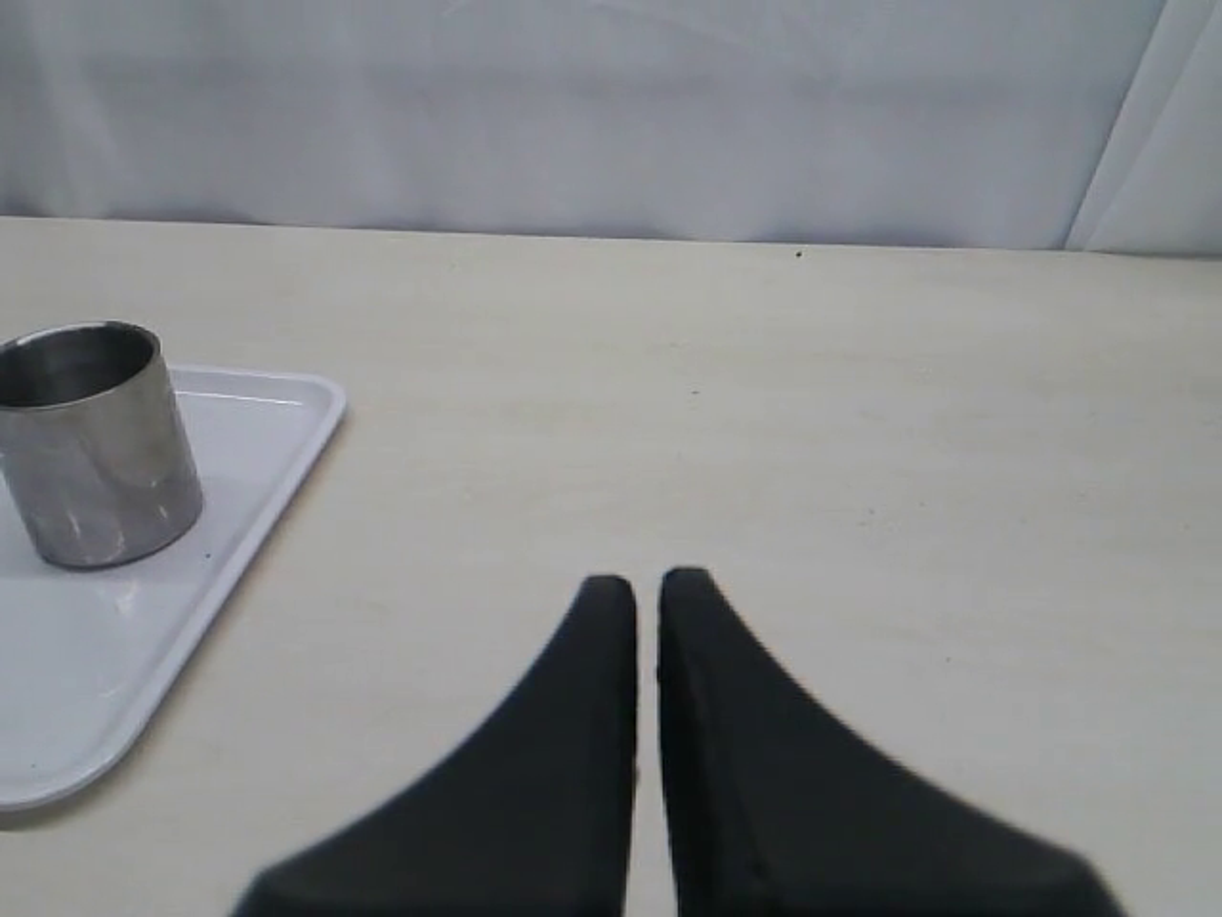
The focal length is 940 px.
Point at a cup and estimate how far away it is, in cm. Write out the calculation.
Position in the image: (96, 449)
Endpoints: (58, 328), (125, 561)
Size in the image = √((125 - 58)² + (561 - 328)²) = 242 px
Physical size ≈ 10.4 cm
Distance = focal length × physical size / size in the image = 940 × 10.4 / 242 = 40.4 cm
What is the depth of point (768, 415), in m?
0.50
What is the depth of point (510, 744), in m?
0.08
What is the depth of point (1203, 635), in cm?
38.0
